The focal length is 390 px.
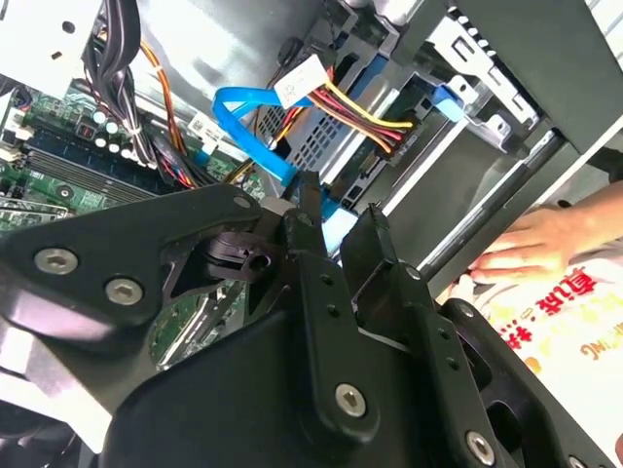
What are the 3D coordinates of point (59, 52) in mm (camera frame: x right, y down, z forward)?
(-79, -57, 121)

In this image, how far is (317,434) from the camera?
0.06 meters

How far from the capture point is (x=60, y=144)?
25.7cm

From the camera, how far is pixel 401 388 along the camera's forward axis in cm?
7.9

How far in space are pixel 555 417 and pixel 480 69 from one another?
135 millimetres

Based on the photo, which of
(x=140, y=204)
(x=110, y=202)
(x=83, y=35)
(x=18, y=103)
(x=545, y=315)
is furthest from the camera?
(x=545, y=315)

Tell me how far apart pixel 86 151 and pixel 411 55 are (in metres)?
0.23

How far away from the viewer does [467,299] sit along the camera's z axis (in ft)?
1.52

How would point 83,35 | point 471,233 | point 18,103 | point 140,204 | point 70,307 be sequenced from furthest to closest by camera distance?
1. point 18,103
2. point 471,233
3. point 83,35
4. point 140,204
5. point 70,307

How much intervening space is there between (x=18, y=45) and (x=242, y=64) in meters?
0.19

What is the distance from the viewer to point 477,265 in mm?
465

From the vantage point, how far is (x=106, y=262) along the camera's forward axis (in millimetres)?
69

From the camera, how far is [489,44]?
151 millimetres

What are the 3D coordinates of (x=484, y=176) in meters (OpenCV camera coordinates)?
(0.102, -0.032, 0.225)

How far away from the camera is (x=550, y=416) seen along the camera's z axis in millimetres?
84

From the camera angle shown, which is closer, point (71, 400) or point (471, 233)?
point (71, 400)

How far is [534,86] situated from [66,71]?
0.608 feet

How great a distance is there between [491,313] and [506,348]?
701 millimetres

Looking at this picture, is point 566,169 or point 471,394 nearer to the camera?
point 471,394

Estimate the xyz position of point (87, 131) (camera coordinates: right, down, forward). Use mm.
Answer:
(-154, -70, 264)

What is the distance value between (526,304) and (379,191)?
2.030 ft

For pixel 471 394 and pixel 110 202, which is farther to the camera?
pixel 110 202

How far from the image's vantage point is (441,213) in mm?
243
